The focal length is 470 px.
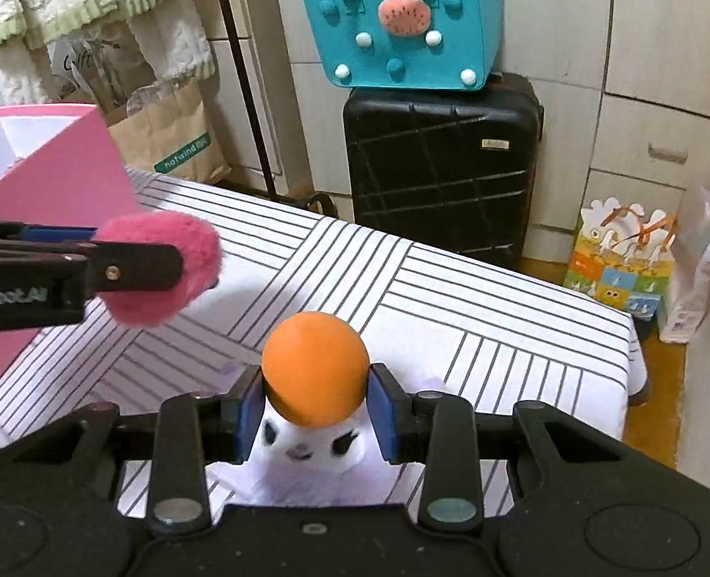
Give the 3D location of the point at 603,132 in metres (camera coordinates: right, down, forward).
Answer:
(0.521, -0.314, 0.822)

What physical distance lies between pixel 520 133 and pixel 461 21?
202 millimetres

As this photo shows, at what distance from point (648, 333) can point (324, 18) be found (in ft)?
3.183

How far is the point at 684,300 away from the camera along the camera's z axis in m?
0.826

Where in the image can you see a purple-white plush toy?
[315, 448]

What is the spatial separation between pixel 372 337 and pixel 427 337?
1.19 inches

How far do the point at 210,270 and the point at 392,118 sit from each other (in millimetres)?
631

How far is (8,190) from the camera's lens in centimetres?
22.1

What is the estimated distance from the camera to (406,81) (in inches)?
28.35

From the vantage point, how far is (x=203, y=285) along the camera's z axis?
0.187m

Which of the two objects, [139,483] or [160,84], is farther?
[160,84]

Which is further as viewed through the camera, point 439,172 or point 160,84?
point 160,84

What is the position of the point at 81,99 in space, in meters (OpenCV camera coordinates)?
(-0.855, -0.597, 1.190)

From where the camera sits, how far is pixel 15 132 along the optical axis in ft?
1.124

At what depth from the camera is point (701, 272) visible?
2.492ft

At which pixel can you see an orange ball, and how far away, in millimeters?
(315, 376), 140 millimeters

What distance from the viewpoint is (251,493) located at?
184 millimetres

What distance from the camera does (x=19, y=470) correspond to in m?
0.058

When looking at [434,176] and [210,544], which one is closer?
[210,544]
